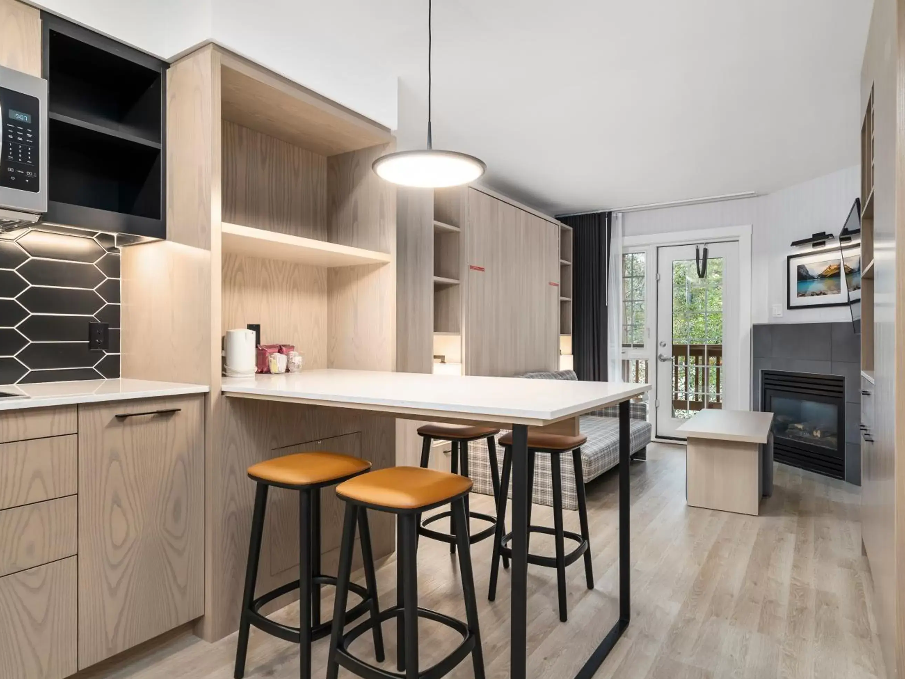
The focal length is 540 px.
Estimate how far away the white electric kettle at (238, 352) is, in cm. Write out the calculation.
Edges: (240, 328), (240, 376)
Actual size ~ 19.4 cm
Size in pixels = 376 - 328 = 48 px
Depth = focal length * actual size / size in pixels = 540 * 19.4 / 48 = 218.2 cm
